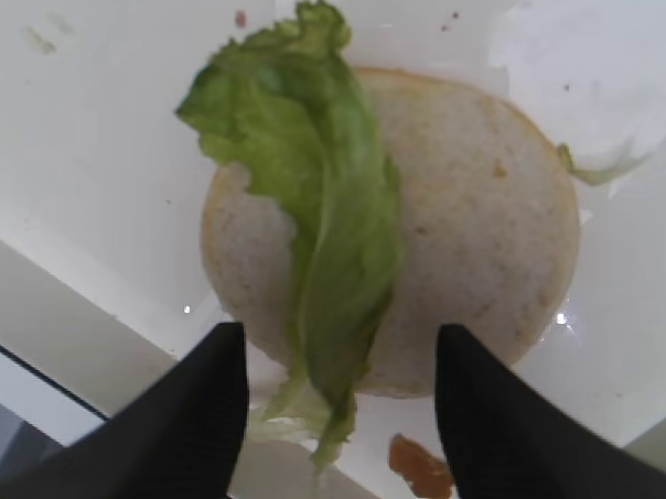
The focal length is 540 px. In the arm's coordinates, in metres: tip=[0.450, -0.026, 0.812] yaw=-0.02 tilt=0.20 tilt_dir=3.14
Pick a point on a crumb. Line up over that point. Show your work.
Crumb: pixel (240, 17)
Spot straight below the gripper: (343, 361)
Error right in the image ≈ -0.032 m
Error up in the image ≈ 0.071 m
Image right, in the arm's axes = (cos(yaw), sin(yaw)) = (cos(-0.02), sin(-0.02)) = (1.000, -0.020)
Image up, in the arm's axes = (-sin(yaw), cos(yaw)) = (0.020, 1.000)
Move = error right × image right + error up × image up = -0.032 × (1.000, -0.020) + 0.071 × (0.020, 1.000) = (-0.031, 0.072) m
Goal = tip + move = (0.450, -0.026) + (-0.031, 0.072) = (0.419, 0.046) m
Length of the move = √((-0.031)² + 0.072²) = 0.078 m
Lined up already (within 0.02 m)? 0.078 ≥ 0.02, so no
